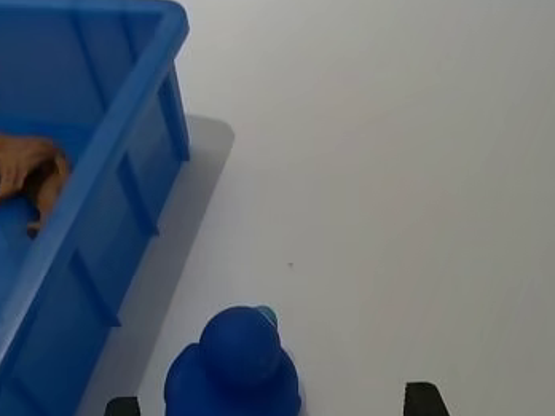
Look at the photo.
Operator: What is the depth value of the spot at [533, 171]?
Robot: 29.3cm
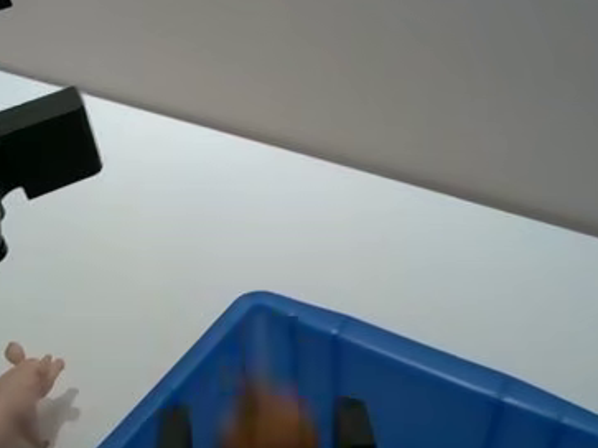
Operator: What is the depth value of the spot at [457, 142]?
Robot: 48.7cm
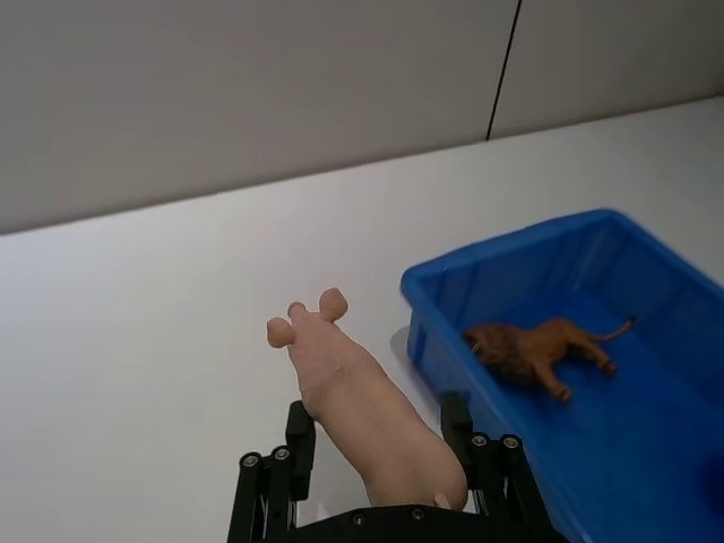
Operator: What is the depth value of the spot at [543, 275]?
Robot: 31.7cm
